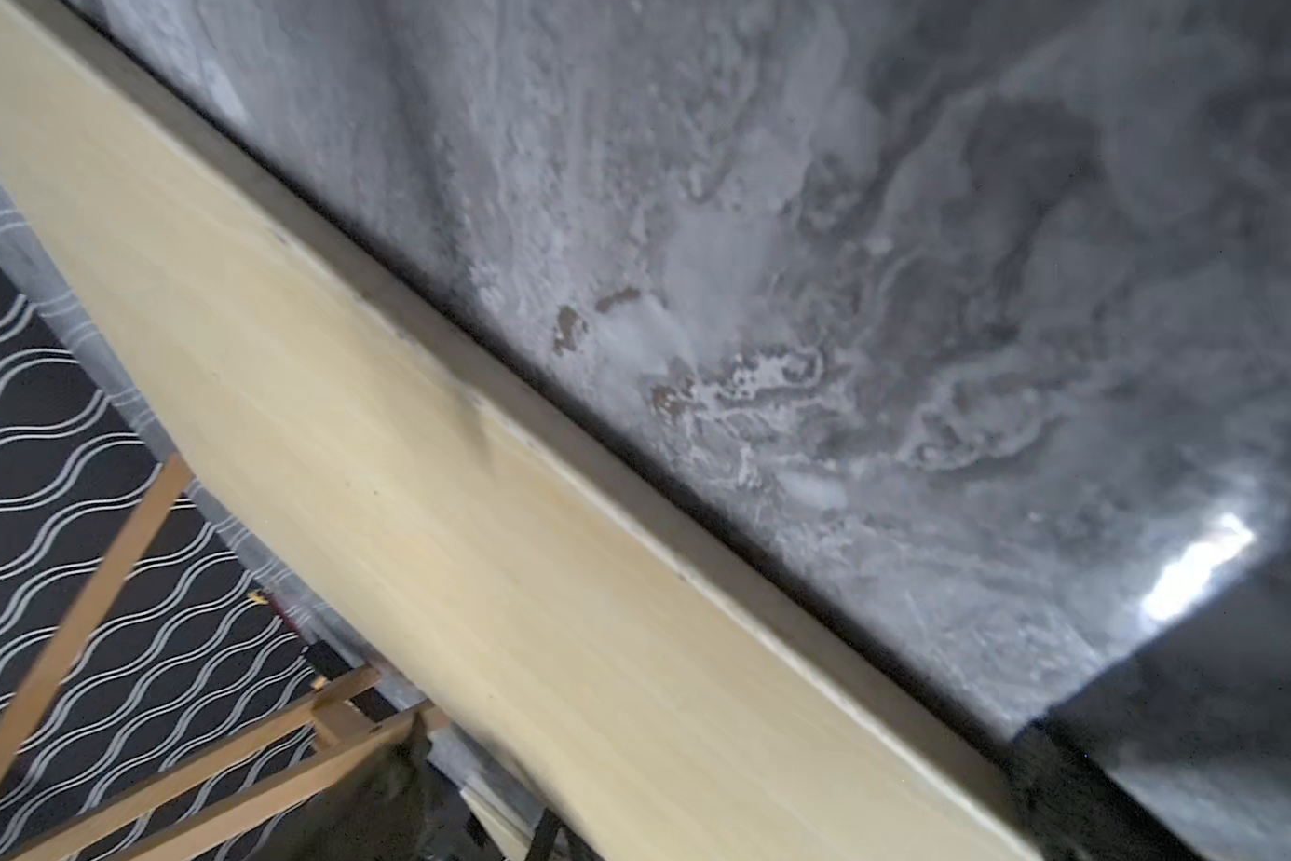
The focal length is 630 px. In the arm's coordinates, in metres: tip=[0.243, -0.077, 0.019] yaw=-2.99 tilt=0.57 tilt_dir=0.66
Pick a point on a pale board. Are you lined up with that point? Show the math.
Pale board: at (753, 772)
Going straight down, the gripper lands at: (778, 702)
Error right in the picture ≈ -0.004 m
Error up in the picture ≈ -0.035 m
Picture right, in the arm's axes = (cos(yaw), sin(yaw)) = (cos(-2.99), sin(-2.99)) = (-0.989, -0.151)
Picture up, in the arm's axes = (-sin(yaw), cos(yaw)) = (0.151, -0.989)
Move = error right * picture right + error up * picture up = -0.004 * (-0.989, -0.151) + (-0.035) * (0.151, -0.989) = (-0.001, 0.035) m
Target = tip + move = (0.243, -0.077) + (-0.001, 0.035) = (0.242, -0.042) m
Distance to move = sqrt((-0.001)^2 + 0.035^2) = 0.035 m
Lined up (within 0.02 m)? 0.035 >= 0.02, so no
